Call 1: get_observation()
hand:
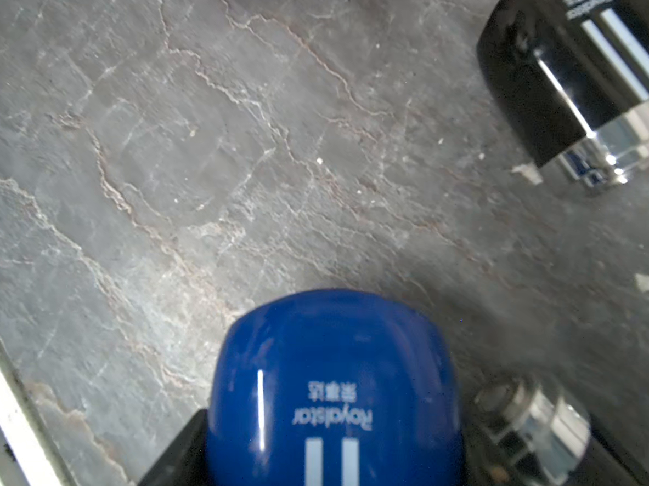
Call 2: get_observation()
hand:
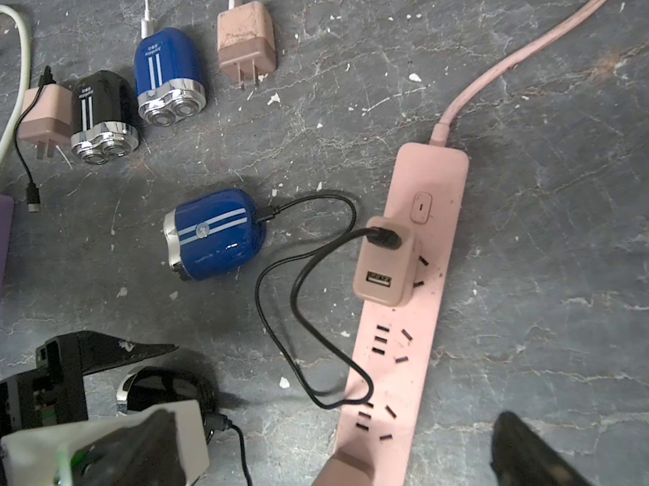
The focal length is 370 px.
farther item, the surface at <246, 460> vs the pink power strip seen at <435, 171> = the surface at <246, 460>
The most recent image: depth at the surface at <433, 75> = 259mm
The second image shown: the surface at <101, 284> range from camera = 331mm
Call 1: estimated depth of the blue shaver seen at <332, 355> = 73mm
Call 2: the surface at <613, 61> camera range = 225mm
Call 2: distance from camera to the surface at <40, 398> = 205mm
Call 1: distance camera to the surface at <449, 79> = 139mm
